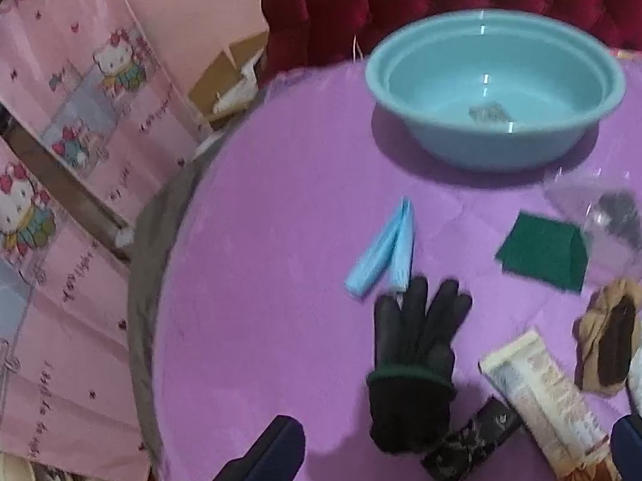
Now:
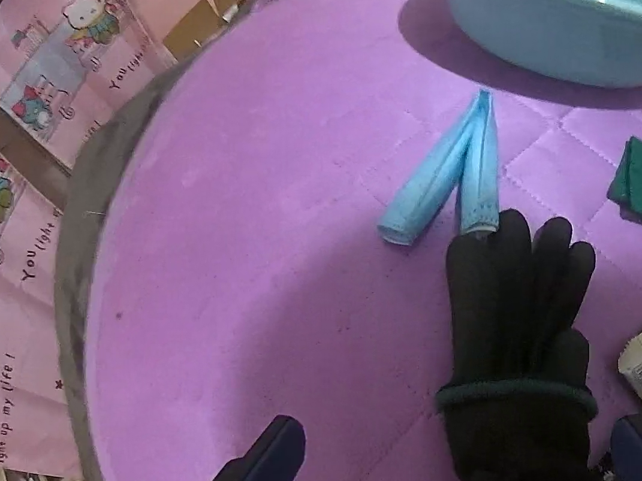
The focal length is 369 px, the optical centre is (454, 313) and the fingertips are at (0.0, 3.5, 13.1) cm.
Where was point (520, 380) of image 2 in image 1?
[403, 369]
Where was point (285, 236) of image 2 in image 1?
[287, 288]
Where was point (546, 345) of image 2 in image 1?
[425, 354]
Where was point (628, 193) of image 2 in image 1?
[504, 256]
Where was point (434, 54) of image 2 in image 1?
[393, 150]
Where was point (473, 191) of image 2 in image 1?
[395, 266]
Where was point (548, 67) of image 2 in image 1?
[465, 163]
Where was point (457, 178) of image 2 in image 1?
[388, 258]
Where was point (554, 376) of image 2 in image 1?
[425, 369]
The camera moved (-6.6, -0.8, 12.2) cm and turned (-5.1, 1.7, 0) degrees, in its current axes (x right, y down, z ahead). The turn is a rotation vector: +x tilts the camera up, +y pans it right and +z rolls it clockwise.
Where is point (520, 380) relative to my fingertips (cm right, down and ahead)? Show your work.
Match in image 1: (403, 369)
Lens distortion: small
Without the rotation = (403, 369) rotated by (5.1, -1.7, 0) degrees = (392, 336)
Shift in x = 392 - 520 = -128 px
Pixels from centre = 392 - 454 = -62 px
Depth = (focal length · move right - pixels from centre · move ahead) / shift = (369 · (-6.6) - (-62) · 12.2) / (-128) = (-2435.4 - (-756.4)) / (-128) = -1679 / (-128) = 13.1 cm
Right of the camera = (x - centre x) · depth / focal length = (520 - 454) · 13.1 / 369 = 2.3 cm
Down from the camera = (y - centre y) · depth / focal length = (380 - 313) · 13.1 / 369 = 2.4 cm
Offset = (right, down, depth) - fingertips = (2.3, 2.4, 13.1) - (0.0, 3.5, 13.1) = (2.3, -1.1, 0.0) cm
Would the fingertips close on that exact spot? maybe
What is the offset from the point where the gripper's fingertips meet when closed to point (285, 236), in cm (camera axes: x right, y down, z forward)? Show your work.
Match in image 1: (287, 288)
Lens distortion: too large to triangulate
Depth ≈ 19.2 cm
Right of the camera ≈ -9.7 cm
Down from the camera ≈ -4.4 cm
Offset = (right, down, depth) - fingertips = (-9.7, -4.4, 19.2) - (0.0, 3.5, 13.1) = (-9.7, -7.9, 6.1) cm
Would the fingertips close on that exact spot? no
